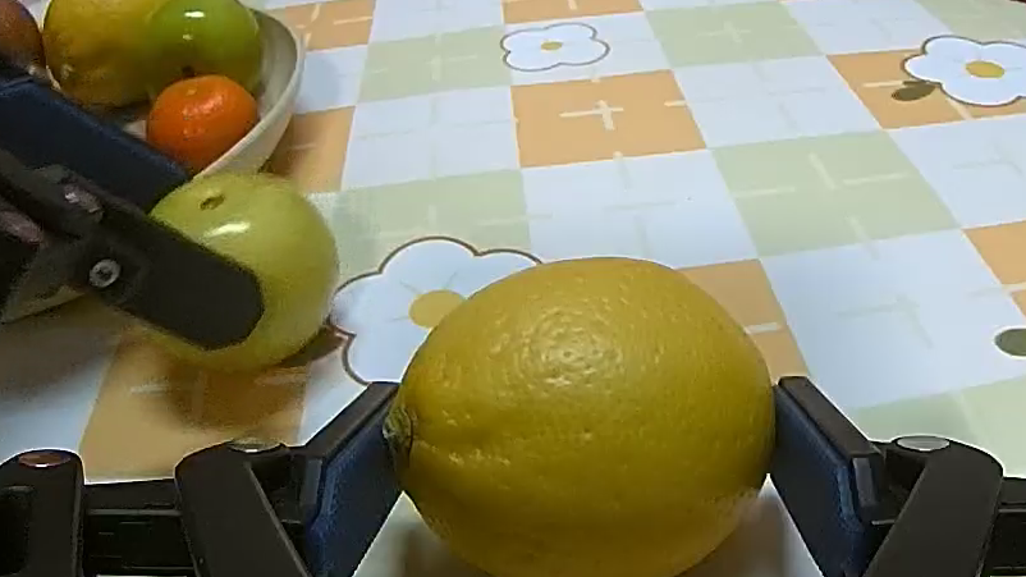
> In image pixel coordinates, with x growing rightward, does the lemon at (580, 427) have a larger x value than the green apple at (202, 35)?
yes
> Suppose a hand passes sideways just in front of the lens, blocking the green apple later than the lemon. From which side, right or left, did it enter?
right
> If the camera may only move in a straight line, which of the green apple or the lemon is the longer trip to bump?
the green apple
